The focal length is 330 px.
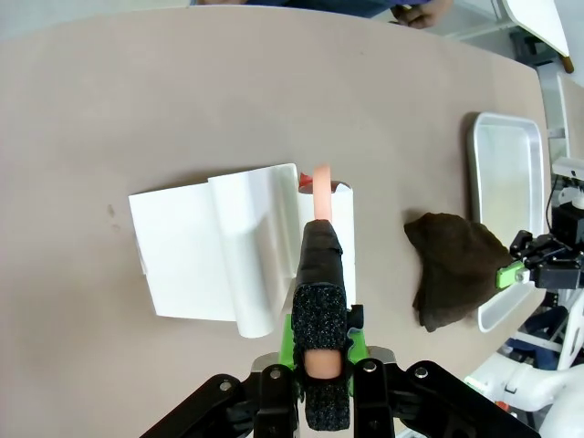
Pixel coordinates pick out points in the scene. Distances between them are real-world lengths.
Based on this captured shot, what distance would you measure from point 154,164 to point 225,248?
0.104 m

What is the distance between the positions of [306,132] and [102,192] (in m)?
0.189

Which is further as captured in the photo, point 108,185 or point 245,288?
point 108,185

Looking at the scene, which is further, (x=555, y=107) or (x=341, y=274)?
(x=555, y=107)

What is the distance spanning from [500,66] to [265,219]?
22.81 inches

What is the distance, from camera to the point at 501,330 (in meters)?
0.575

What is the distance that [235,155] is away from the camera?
0.277 metres

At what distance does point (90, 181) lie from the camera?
0.222 metres

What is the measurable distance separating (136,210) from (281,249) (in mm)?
117

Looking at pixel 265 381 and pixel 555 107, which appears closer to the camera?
pixel 265 381

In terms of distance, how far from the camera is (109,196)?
9.10 inches

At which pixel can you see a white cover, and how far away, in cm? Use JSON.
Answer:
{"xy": [220, 256], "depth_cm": 21.7}

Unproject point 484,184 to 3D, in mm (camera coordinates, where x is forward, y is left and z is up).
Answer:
(470, -311, 63)

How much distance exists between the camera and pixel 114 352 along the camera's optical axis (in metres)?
0.241

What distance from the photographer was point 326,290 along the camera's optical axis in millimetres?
116

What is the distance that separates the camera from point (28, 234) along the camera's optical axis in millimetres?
200

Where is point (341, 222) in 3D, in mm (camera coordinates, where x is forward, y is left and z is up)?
(223, -34, 1)

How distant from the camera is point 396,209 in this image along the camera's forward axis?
0.375 metres
